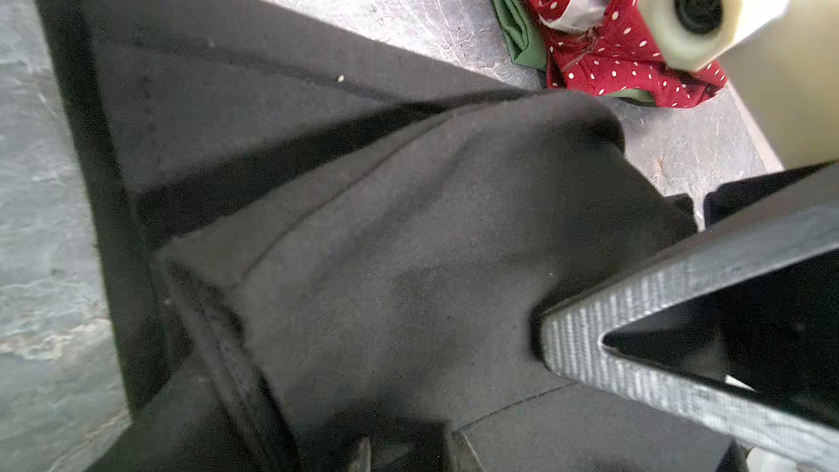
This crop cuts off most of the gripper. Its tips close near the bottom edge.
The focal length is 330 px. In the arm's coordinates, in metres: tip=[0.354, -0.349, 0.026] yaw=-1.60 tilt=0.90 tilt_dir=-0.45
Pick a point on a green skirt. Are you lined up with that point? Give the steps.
Green skirt: at (523, 39)
Spot straight below the gripper: (402, 459)
Error right in the image ≈ 0.073 m
Error up in the image ≈ 0.197 m
Image right, in the arm's axes = (cos(yaw), sin(yaw)) = (cos(-1.60), sin(-1.60)) = (-0.029, -1.000)
Image up, in the arm's axes = (-sin(yaw), cos(yaw)) = (1.000, -0.029)
Move = error right × image right + error up × image up = 0.073 × (-0.029, -1.000) + 0.197 × (1.000, -0.029) = (0.195, -0.079) m
Target = tip + move = (0.354, -0.349) + (0.195, -0.079) = (0.549, -0.428) m
Distance to move = √(0.195² + (-0.079)²) = 0.210 m
Lined up (within 0.02 m)? 0.210 ≥ 0.02, so no
